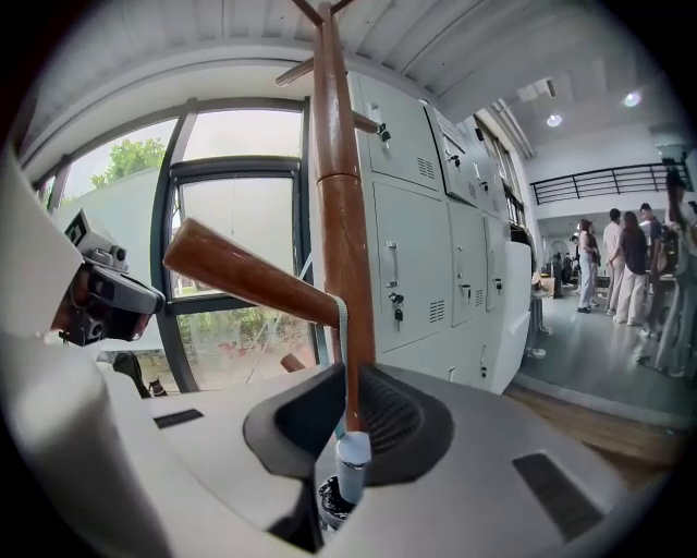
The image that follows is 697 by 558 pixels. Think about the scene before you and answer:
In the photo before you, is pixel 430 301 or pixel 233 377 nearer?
pixel 430 301

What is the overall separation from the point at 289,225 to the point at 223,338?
0.89m

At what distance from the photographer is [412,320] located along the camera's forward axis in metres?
0.42

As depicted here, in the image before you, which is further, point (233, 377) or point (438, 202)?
point (233, 377)

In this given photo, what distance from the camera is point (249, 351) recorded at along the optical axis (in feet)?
3.28

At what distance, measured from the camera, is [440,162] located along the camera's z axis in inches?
18.64

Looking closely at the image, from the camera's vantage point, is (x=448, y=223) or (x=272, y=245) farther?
(x=272, y=245)

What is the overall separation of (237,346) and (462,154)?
1.68m

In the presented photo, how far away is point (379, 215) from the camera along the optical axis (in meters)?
0.37

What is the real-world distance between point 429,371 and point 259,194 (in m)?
1.30

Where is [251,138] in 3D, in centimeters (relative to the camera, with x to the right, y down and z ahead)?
(-70.7, -101.8, 86.4)

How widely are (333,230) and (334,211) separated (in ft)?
0.05

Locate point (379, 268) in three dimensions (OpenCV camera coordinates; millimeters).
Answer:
(70, -26, 375)

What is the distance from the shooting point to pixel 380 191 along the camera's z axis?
372mm

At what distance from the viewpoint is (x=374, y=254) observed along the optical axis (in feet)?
1.21

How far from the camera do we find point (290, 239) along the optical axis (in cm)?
104.5

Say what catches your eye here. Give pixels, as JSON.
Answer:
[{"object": "low peg", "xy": [245, 271]}]

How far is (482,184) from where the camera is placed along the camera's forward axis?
0.61 m
